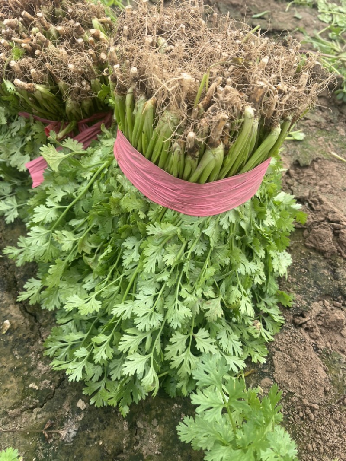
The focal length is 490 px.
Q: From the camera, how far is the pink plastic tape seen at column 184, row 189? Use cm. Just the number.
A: 46.5
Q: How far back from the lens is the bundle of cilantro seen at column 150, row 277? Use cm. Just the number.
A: 50.6
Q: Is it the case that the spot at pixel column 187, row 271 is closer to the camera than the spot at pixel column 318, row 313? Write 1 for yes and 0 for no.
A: 1
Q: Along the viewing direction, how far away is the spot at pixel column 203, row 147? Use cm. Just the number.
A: 43.5
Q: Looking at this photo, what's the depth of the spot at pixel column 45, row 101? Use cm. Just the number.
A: 54.8
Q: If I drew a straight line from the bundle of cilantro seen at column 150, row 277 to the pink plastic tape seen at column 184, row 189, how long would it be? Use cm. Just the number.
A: 10.3
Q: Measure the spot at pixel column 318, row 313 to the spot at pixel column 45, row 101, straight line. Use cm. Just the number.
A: 40.9
